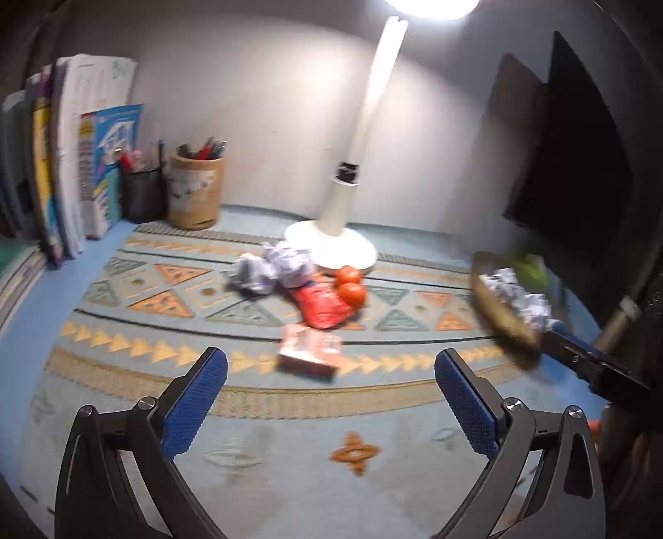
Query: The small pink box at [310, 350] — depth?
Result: 0.231 m
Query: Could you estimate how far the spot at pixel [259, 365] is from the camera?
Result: 0.226 m
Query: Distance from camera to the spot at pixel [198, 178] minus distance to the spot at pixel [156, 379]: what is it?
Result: 0.157 m
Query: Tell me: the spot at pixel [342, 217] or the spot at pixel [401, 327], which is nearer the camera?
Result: The spot at pixel [401, 327]
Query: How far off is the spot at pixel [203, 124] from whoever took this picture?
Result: 0.354 m
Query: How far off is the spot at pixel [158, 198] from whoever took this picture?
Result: 0.365 m
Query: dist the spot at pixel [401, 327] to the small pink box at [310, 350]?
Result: 0.143 m
